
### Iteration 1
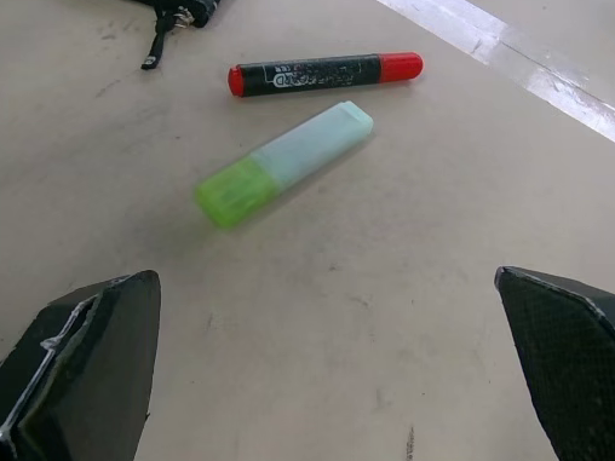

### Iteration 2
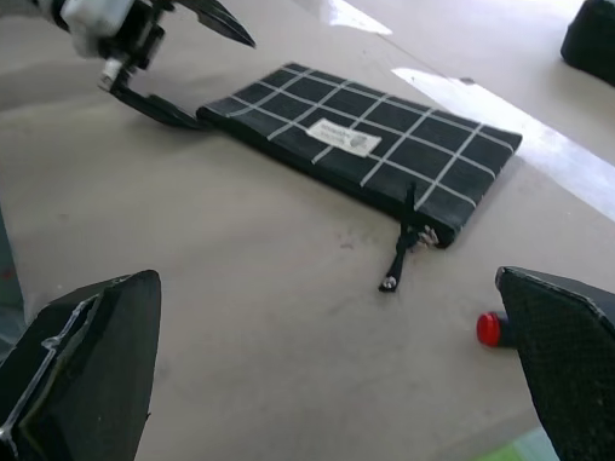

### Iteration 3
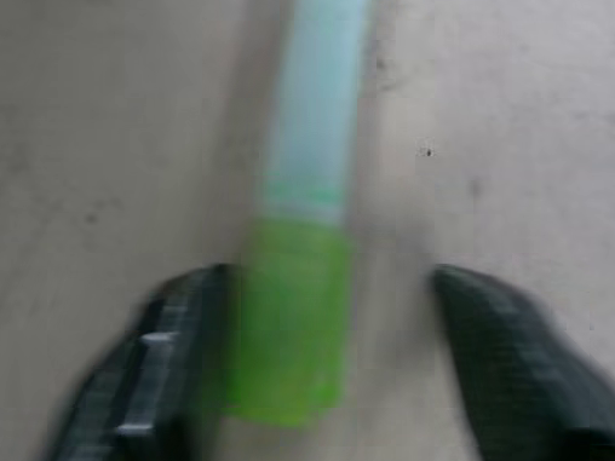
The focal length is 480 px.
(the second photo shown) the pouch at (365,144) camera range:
33.8 centimeters
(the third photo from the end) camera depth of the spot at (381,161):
25.3 centimeters
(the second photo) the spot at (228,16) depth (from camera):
34.6 centimeters
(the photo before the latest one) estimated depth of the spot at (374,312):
24.8 centimeters
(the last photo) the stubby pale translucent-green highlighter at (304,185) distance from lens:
10.0 centimeters
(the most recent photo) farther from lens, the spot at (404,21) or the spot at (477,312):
the spot at (404,21)
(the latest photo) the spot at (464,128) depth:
10.9 centimeters
